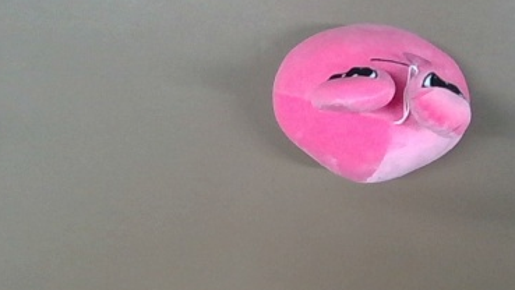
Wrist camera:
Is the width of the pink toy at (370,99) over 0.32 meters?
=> nope
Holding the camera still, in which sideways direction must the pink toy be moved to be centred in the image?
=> left
